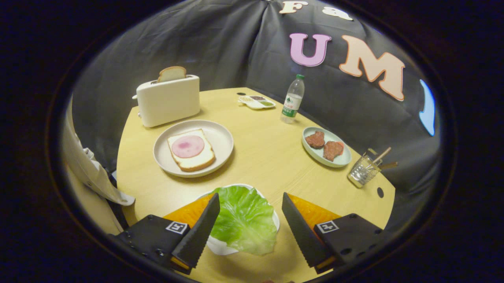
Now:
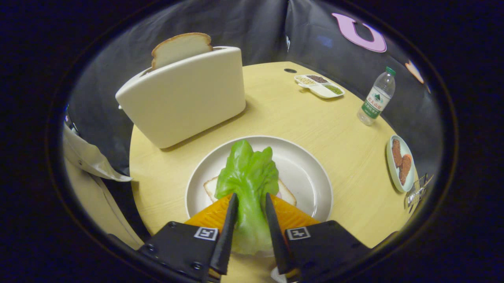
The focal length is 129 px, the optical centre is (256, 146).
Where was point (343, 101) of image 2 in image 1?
[273, 110]
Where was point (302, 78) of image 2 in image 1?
[245, 97]
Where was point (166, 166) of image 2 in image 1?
[148, 137]
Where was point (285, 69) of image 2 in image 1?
[237, 93]
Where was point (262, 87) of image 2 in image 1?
[215, 103]
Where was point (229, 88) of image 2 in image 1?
[191, 98]
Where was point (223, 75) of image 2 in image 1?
[189, 91]
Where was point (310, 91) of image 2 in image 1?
[246, 105]
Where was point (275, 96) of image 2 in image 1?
[220, 108]
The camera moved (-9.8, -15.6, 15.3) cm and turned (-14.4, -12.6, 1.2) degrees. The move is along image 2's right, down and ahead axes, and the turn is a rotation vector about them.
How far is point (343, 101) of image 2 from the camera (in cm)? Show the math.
Same point in image 1: (273, 110)
Lens distortion: too large to triangulate
Depth by eye ≈ 32.2 cm
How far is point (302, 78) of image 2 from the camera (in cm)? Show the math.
Same point in image 1: (245, 97)
Lens distortion: too large to triangulate
Depth by eye ≈ 36.1 cm
